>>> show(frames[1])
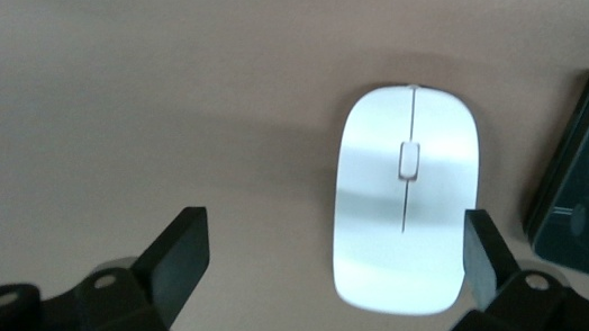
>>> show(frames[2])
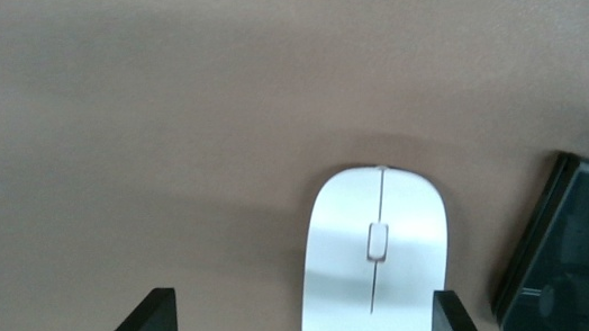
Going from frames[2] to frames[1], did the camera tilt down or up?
Down.
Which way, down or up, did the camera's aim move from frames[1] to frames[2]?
Up.
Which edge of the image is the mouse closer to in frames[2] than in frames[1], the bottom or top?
Bottom.
